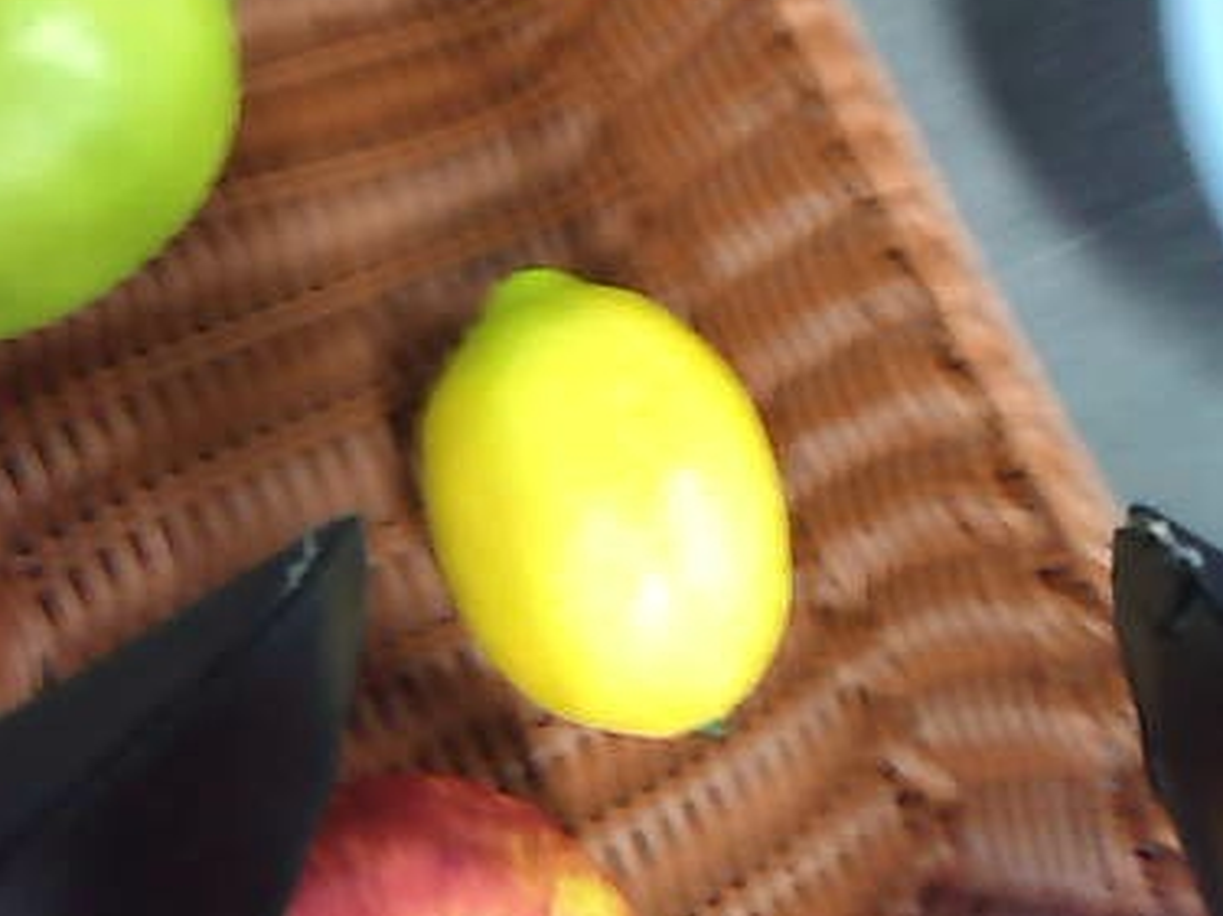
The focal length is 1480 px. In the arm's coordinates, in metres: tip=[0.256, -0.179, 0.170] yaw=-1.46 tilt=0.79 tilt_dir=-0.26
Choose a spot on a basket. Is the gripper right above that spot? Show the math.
Basket: pixel (754, 265)
Where the gripper would land: (499, 679)
Offset right in the image ≈ 0.047 m
Offset up in the image ≈ 0.079 m
Image right, in the arm's axes = (cos(yaw), sin(yaw)) = (cos(-1.46), sin(-1.46)) = (0.111, -0.994)
Image up, in the arm's axes = (-sin(yaw), cos(yaw)) = (0.994, 0.111)
Move = offset right × image right + offset up × image up = 0.047 × (0.111, -0.994) + 0.079 × (0.994, 0.111) = (0.084, -0.038) m
Goal = tip + move = (0.256, -0.179) + (0.084, -0.038) = (0.340, -0.217) m
Distance to move = √(0.084² + (-0.038)²) = 0.092 m
Lined up (within 0.02 m)? 0.092 ≥ 0.02, so no
